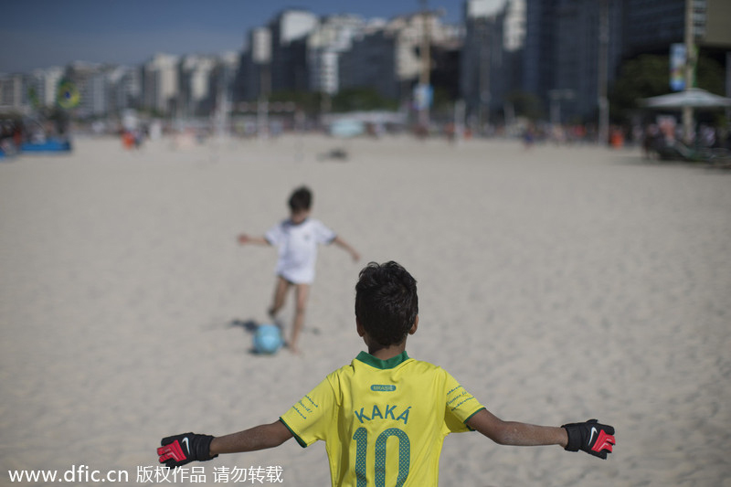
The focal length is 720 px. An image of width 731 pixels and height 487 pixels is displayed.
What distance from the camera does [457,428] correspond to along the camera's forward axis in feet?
6.91

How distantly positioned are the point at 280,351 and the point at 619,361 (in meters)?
2.86

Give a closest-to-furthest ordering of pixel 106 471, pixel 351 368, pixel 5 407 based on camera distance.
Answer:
pixel 351 368
pixel 106 471
pixel 5 407

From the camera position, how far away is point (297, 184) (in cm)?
2111

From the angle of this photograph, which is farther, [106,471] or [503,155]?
[503,155]

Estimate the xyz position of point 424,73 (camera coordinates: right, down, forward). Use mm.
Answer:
(5859, -16897, 71125)

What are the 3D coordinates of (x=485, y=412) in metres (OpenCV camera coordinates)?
(0.34, 0.48, 2.05)

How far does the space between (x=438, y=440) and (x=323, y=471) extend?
2.15m

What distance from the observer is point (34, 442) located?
436 centimetres

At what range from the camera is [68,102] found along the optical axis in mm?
32125

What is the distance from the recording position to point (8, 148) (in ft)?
104

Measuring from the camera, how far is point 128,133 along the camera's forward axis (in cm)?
4106

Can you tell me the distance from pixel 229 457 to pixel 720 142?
2807 cm

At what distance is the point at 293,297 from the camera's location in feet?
27.0

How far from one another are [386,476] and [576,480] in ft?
7.52

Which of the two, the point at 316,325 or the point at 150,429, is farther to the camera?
the point at 316,325

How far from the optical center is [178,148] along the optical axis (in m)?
46.4

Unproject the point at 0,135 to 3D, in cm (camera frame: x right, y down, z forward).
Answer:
(-1713, -506, 3356)

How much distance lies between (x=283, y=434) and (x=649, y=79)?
69256mm

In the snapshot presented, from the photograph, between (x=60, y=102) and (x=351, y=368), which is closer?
(x=351, y=368)

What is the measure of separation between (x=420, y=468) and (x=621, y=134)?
55578 millimetres

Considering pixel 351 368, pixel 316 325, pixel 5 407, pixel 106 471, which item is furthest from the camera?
pixel 316 325

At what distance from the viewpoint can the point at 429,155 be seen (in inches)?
1511
